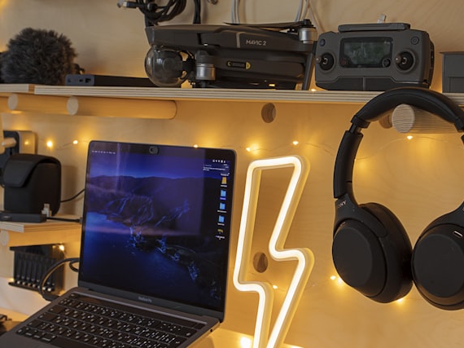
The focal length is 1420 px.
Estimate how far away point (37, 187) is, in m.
1.884
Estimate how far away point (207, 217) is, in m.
1.628
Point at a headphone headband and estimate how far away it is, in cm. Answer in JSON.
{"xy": [430, 107], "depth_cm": 131.0}
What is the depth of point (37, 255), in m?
2.043
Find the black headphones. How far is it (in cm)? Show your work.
Position in the image: (439, 245)
Edge pixels: (384, 92), (438, 307)
Span in the image = sqrt((438 - 384)^2 + (307 - 92)^2) = 222 px
Physical span: about 20.5 cm
Distance from the camera = focal length * physical span / span in the image = 1420 * 20.5 / 222 = 131.1 cm
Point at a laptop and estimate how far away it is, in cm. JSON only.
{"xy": [124, 283], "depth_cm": 171.3}
